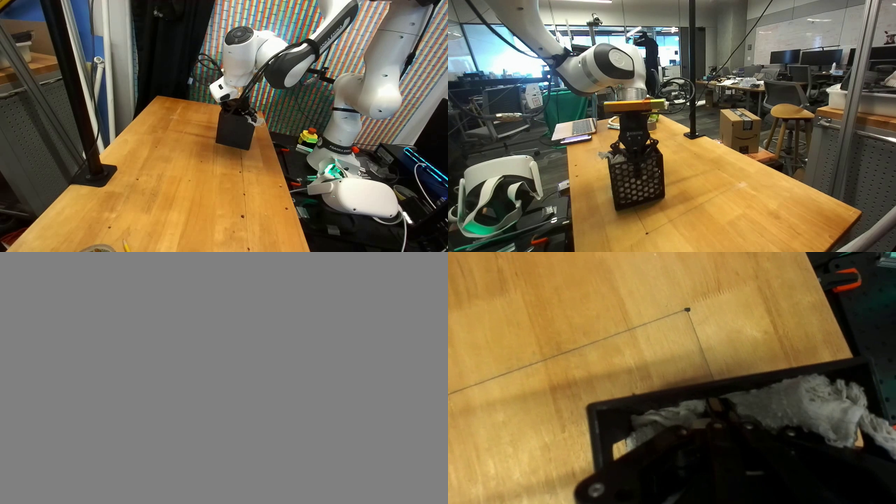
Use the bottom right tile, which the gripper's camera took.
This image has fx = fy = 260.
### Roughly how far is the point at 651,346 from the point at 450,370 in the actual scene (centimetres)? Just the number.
19.3

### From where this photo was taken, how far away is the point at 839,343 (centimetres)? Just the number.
26.4

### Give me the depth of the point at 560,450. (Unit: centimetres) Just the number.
23.9

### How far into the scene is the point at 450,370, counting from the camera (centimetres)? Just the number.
24.6

